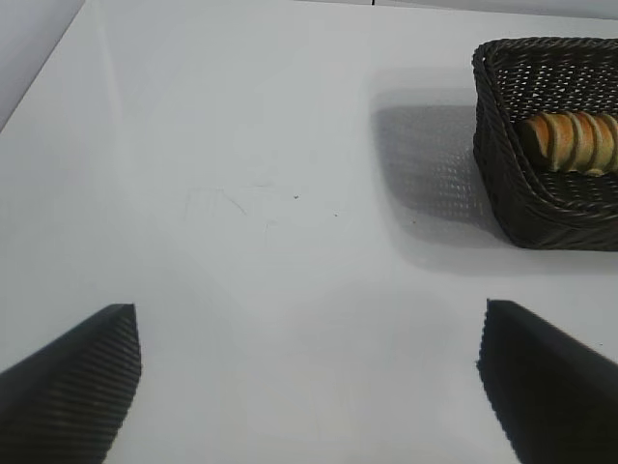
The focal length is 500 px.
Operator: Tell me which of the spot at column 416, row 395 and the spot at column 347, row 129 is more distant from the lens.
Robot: the spot at column 347, row 129
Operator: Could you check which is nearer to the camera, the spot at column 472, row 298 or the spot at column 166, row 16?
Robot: the spot at column 472, row 298
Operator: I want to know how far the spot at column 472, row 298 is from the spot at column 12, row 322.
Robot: 37.8 cm
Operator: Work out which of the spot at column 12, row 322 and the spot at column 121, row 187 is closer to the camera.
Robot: the spot at column 12, row 322
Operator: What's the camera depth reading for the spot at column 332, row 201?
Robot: 48.8 cm
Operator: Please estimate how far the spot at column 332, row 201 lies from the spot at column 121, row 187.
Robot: 20.8 cm
